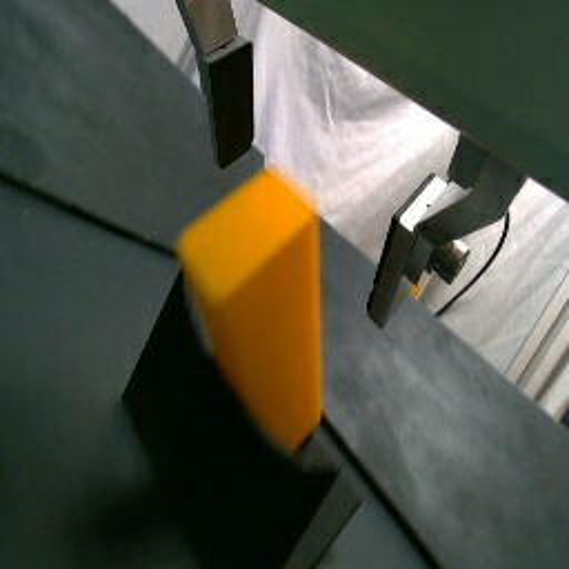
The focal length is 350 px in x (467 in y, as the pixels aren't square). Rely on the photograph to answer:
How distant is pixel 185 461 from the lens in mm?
177

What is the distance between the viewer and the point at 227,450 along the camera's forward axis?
0.16 metres

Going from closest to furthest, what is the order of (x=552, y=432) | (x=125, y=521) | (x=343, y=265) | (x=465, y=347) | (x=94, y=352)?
(x=125, y=521) → (x=94, y=352) → (x=552, y=432) → (x=465, y=347) → (x=343, y=265)

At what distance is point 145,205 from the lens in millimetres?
423

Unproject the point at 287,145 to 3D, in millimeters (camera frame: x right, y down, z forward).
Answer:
(22, -238, 780)

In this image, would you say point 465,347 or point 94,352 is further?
point 465,347

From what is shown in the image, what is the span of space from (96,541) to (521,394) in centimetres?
43.5

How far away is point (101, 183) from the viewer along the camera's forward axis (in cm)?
37.5

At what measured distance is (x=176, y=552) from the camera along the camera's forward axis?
0.523 ft

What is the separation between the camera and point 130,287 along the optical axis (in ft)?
1.06

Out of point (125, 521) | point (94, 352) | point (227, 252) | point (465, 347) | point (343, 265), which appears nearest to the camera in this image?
point (227, 252)

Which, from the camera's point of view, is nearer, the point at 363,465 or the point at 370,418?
the point at 363,465

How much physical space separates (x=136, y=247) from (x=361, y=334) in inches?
11.14

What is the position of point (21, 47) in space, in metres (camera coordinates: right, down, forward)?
(-0.239, -0.167, 0.321)

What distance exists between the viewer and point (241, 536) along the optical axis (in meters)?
0.15

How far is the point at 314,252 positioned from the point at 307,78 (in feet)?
2.38

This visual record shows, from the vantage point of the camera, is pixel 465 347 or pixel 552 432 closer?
pixel 552 432

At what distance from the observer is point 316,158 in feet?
2.40

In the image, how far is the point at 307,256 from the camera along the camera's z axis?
144mm

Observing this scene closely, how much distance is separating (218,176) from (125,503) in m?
0.43

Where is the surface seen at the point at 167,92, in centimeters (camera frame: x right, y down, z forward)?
(-15.0, -19.8, 47.0)

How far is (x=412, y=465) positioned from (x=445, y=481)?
33 millimetres

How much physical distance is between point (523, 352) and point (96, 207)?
536 millimetres
